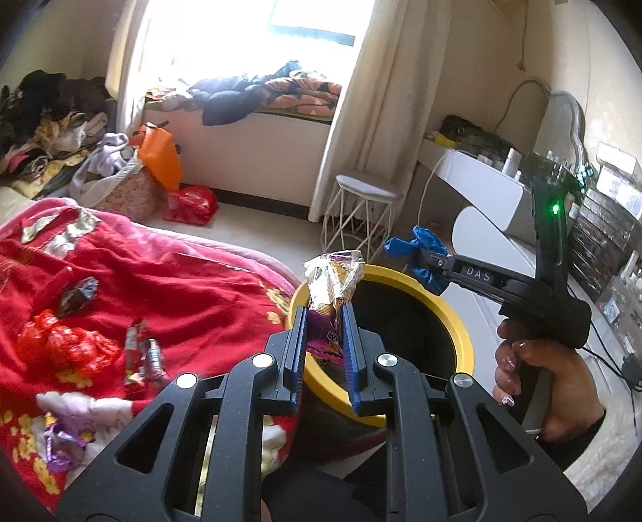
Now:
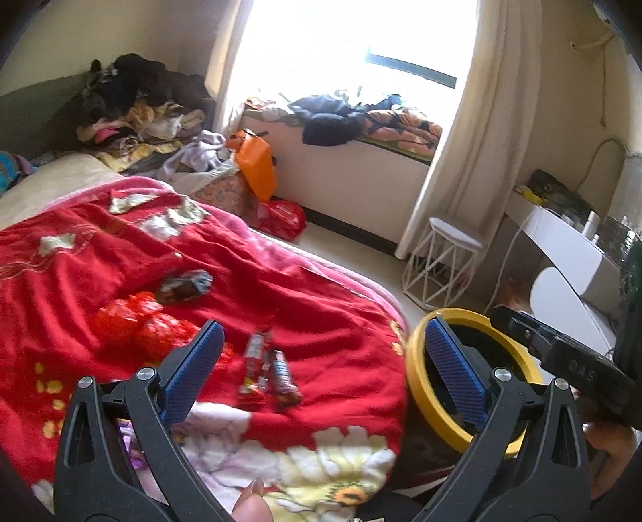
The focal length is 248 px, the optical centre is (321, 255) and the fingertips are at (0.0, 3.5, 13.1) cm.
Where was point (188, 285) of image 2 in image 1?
[77, 294]
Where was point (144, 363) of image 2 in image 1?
[55, 373]
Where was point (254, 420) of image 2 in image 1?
[135, 408]
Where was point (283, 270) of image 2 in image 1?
[160, 259]
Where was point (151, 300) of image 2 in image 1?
[50, 316]
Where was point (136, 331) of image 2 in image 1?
[43, 347]
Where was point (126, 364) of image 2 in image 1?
[45, 378]
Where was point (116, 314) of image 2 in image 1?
[27, 335]
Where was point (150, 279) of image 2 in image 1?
[51, 297]
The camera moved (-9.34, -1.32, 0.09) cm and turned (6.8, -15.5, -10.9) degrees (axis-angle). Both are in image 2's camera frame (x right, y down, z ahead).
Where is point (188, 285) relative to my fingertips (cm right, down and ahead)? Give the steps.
In image 1: (77, 294)
Lens distortion: too large to triangulate
Depth by eye ~ 26.7 cm
Right of the camera ~ -16.0 cm
Down from the camera ~ 3.6 cm
Offset = (right, down, depth) - fingertips = (-16.0, 3.6, 26.7) - (0.0, 3.5, 13.1) = (-16.0, 0.1, 13.6) cm
If I closed now, would that point be between the fingertips? no
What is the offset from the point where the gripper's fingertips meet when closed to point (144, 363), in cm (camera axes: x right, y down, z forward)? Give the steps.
In image 1: (55, 373)
Lens distortion: too large to triangulate
Depth by eye ~ 17.9 cm
Right of the camera ~ -17.3 cm
Down from the camera ~ 10.5 cm
Offset = (right, down, depth) - fingertips = (-17.3, 10.5, 17.9) - (0.0, 3.5, 13.1) = (-17.3, 7.0, 4.8) cm
If I closed now, would that point be between the fingertips? no
